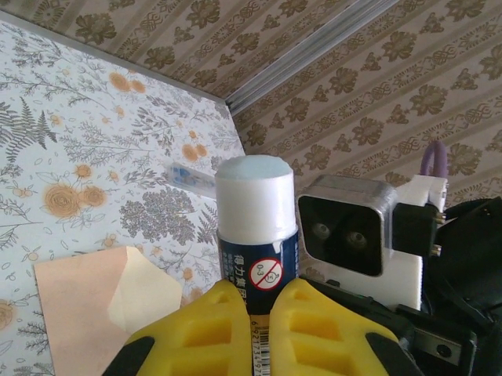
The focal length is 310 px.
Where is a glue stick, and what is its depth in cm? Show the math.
Position in the image: (257, 235)
Opposite edges: (221, 267), (297, 263)
Span in pixels = √((297 - 221)² + (267 - 263)²) = 76 px
True span ≈ 2.1 cm
Distance from the camera = focal length · true span / span in pixels = 310 · 2.1 / 76 = 8.6 cm
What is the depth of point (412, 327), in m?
0.14
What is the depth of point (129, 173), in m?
0.49
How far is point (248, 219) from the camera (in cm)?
7.8
